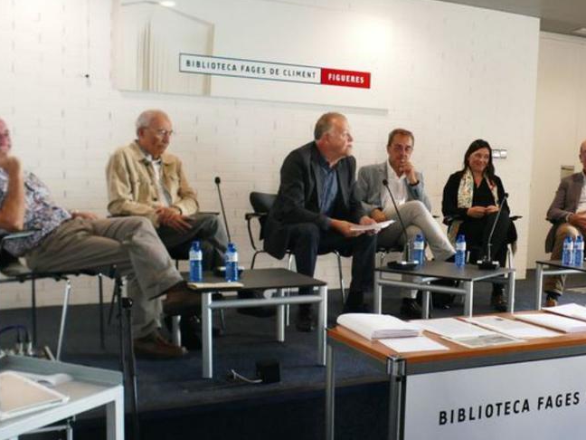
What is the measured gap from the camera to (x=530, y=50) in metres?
5.96

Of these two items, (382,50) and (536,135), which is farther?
(536,135)

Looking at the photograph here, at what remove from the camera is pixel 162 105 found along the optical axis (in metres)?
4.82

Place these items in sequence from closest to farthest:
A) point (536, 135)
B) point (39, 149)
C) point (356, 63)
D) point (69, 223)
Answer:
point (69, 223)
point (39, 149)
point (356, 63)
point (536, 135)

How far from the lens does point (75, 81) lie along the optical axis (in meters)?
4.60

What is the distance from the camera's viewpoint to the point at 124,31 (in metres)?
4.67

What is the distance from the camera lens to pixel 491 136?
587 centimetres

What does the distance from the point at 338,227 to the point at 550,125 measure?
3749 millimetres

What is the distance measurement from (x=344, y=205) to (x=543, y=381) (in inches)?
83.7

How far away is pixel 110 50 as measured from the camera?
4672 millimetres

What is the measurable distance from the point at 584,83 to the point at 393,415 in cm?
569

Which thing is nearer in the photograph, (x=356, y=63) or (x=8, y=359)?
(x=8, y=359)

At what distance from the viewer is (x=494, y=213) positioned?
15.2 ft

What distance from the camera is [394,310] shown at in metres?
4.39

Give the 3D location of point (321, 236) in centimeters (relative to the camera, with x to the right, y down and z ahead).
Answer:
(17, 10, 405)

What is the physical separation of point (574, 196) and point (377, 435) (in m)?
2.93

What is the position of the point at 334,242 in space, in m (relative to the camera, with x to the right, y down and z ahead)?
(0.24, 0.13, 4.06)

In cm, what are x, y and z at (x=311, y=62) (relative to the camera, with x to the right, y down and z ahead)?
(14, -114, 522)

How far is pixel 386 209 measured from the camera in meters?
4.61

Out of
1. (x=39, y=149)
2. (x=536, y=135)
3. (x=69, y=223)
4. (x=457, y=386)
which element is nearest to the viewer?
(x=457, y=386)

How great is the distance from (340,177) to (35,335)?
1.86 metres

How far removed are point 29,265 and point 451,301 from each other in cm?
259

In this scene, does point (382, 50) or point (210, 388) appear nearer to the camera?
point (210, 388)
